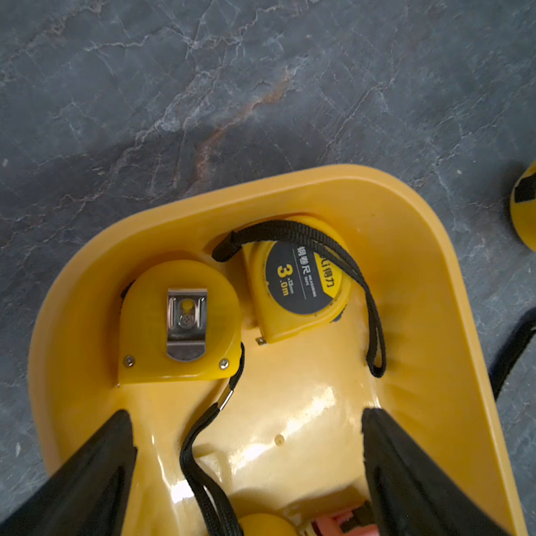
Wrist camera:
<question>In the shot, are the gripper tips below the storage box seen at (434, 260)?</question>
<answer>Yes.</answer>
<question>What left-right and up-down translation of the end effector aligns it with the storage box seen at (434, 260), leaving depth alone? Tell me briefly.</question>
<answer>The offset is 3 inches right and 1 inch up.</answer>
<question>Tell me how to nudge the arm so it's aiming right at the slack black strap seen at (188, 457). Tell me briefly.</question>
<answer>1 inch left and 3 inches down, roughly.</answer>
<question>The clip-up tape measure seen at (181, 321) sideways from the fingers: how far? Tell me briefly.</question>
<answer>Best guess: 1 inch left.</answer>
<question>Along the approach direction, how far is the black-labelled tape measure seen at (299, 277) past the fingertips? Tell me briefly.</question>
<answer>3 inches forward.</answer>
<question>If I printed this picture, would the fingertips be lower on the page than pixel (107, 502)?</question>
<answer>No.</answer>
